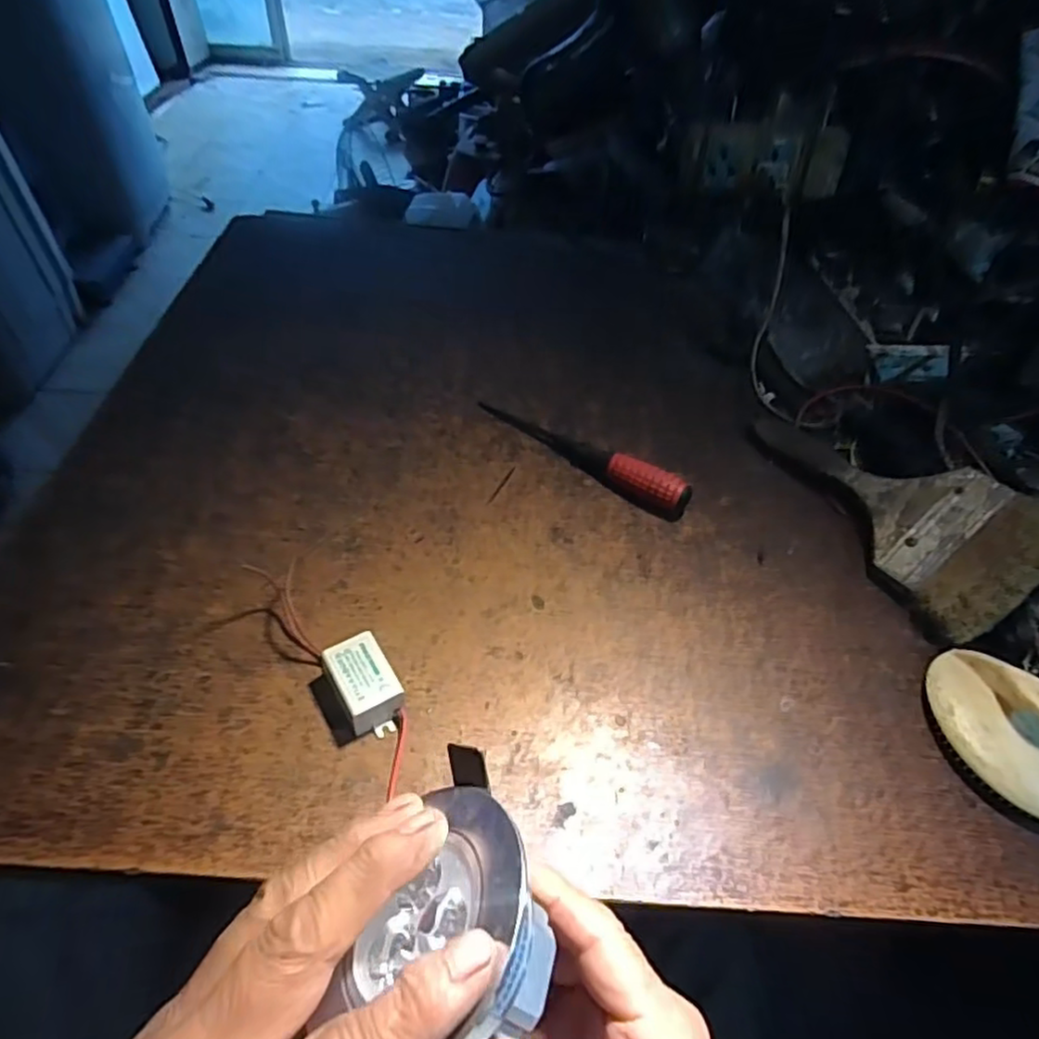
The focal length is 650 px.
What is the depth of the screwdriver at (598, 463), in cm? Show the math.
Edges: (478, 402), (687, 507)
Real size parallel to the image plane: about 16.4 cm
Size in the image = sqrt((687 - 478)^2 + (507 - 402)^2) = 234 px
Distance from the camera = focal length * real size / size in the image = 650 * 16.4 / 234 = 45.6 cm
